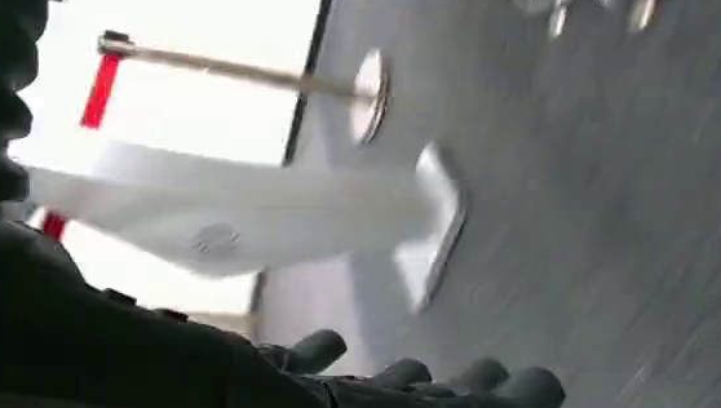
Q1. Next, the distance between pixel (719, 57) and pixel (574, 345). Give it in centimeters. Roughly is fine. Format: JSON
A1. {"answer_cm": 44}

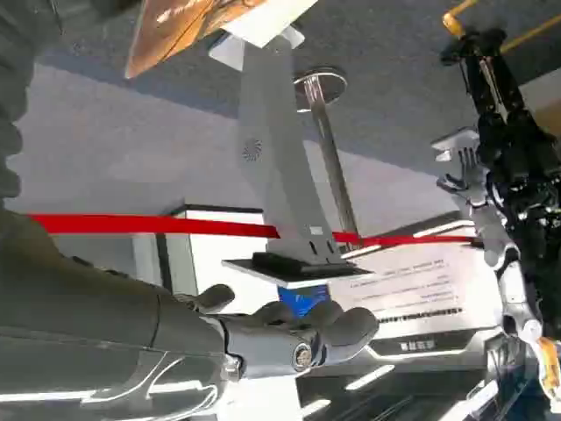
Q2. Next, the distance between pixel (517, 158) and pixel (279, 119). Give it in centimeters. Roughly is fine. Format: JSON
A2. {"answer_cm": 108}

